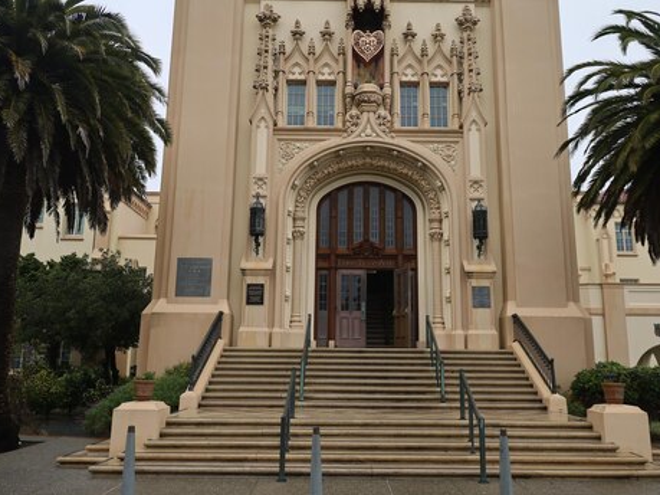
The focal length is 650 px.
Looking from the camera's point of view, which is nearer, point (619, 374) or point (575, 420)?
point (575, 420)

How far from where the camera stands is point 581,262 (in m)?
38.6

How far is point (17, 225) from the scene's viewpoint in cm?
1402

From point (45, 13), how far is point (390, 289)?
1298 centimetres

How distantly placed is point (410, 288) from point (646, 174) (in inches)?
311

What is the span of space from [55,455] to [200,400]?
10.3 ft

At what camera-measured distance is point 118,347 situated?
2495 cm

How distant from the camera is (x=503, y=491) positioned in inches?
219

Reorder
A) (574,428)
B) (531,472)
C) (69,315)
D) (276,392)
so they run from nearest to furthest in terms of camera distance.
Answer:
(531,472), (574,428), (276,392), (69,315)

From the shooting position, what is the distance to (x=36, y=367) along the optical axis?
21.6m

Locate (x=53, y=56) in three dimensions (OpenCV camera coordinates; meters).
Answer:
(-5.91, -4.09, 14.14)

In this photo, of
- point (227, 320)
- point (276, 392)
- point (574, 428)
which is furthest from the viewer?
point (227, 320)

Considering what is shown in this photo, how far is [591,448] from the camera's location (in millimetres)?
10790

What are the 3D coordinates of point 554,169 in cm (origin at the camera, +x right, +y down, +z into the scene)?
(654, -229, 1884)

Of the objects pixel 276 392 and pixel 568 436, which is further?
pixel 276 392

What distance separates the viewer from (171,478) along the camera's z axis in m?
9.57

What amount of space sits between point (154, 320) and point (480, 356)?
8659mm

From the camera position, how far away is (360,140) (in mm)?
19624

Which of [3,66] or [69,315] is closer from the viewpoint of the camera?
[3,66]

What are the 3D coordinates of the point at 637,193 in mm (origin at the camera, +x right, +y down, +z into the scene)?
(6607, -1158, 13833)

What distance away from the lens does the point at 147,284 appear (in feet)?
81.3

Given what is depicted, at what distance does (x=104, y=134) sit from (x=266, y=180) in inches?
226

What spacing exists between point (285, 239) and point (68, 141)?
22.3 ft
